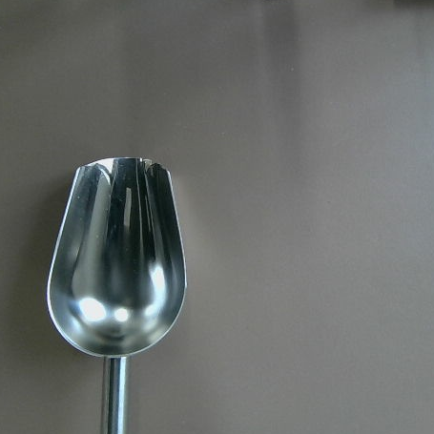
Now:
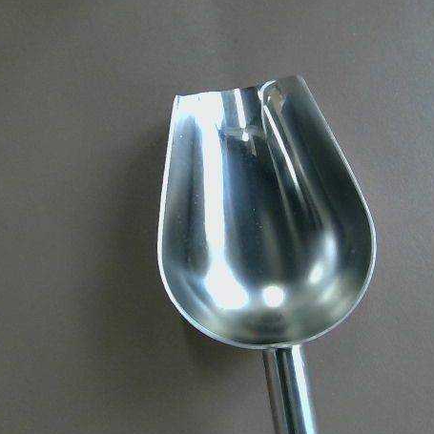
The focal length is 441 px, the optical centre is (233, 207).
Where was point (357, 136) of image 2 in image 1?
[208, 210]
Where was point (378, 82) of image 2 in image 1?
[231, 173]
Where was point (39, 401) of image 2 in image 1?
out of view
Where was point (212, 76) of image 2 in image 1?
[113, 143]
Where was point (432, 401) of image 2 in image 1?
[214, 389]
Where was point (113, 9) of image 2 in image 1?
[45, 68]
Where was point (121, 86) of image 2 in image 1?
[43, 135]
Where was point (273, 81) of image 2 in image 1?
[154, 162]
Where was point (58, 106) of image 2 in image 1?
out of view
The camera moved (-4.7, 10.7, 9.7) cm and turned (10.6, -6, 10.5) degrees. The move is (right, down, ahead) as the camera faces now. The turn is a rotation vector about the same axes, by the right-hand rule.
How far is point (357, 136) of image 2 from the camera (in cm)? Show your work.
Same point in image 1: (208, 210)
Lens distortion: small
Without the rotation = (208, 210) rotated by (-10.6, 6, -10.5) degrees = (263, 293)
Disparity in y = 293 - 136 = 157 px
Pixels from centre = 293 - 207 = 86 px
Depth = (focal length × move down - pixels from centre × move ahead) / disparity = (441 × 10.7 - 86 × 9.7) / 157 = (4718.7 - 834.2) / 157 = 3884.5 / 157 = 24.7 cm
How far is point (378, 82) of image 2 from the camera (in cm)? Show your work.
Same point in image 1: (231, 173)
Lens distortion: small
Without the rotation = (231, 173) rotated by (-10.6, 6, -10.5) degrees = (279, 251)
Disparity in y = 251 - 82 = 169 px
Pixels from centre = 251 - 207 = 44 px
Depth = (focal length × move down - pixels from centre × move ahead) / disparity = (441 × 10.7 - 44 × 9.7) / 169 = (4718.7 - 426.8) / 169 = 4291.9 / 169 = 25.4 cm
